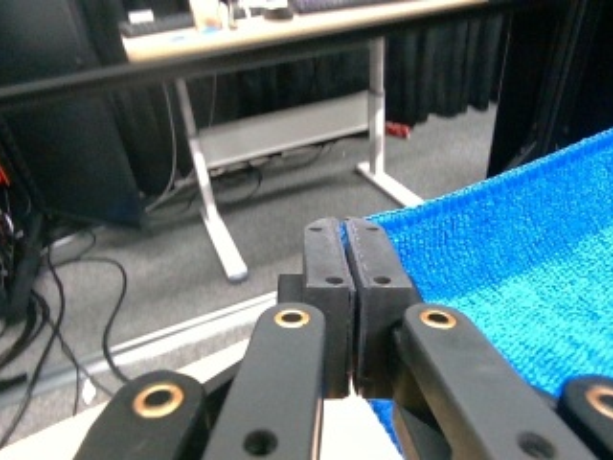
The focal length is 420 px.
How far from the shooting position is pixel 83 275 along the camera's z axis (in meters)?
1.468

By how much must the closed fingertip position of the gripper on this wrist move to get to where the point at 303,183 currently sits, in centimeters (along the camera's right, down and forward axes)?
(-2.1, -21.9, 175.9)

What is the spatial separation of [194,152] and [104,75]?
679 mm

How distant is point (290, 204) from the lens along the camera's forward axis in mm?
1742

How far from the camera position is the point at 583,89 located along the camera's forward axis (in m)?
1.310

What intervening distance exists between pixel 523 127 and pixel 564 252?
140.4cm

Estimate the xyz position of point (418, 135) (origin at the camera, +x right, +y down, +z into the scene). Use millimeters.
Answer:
(597, -507, 2230)

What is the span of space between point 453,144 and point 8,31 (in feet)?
6.126

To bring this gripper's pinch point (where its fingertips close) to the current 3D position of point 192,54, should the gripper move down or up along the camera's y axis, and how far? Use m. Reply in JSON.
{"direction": "up", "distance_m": 0.362}

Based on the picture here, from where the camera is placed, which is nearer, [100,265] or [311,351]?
[311,351]

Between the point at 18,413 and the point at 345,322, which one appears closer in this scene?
the point at 345,322

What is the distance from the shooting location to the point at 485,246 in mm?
179

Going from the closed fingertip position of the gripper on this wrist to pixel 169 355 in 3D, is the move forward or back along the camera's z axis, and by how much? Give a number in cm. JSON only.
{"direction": "forward", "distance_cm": 104.0}

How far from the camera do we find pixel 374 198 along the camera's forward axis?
173.0 cm

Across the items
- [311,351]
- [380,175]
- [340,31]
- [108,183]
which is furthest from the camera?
[380,175]

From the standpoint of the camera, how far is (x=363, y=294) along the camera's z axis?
3.18 inches

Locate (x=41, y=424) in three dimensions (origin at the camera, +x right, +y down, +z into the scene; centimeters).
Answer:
(-65.7, 48.2, 101.0)

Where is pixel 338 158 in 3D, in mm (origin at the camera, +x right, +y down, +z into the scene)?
(154, -352, 2043)

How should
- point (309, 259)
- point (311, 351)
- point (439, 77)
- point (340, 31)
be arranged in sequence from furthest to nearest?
point (439, 77) → point (340, 31) → point (309, 259) → point (311, 351)

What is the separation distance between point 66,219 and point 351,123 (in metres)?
1.246

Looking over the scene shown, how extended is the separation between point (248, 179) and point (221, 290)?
734 mm

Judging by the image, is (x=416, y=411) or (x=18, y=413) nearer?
(x=416, y=411)

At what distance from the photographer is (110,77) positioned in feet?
2.512

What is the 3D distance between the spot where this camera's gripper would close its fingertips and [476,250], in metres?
0.091

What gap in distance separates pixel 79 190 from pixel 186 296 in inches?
22.22

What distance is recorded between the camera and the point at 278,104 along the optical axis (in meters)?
1.918

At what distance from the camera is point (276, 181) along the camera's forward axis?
6.236 feet
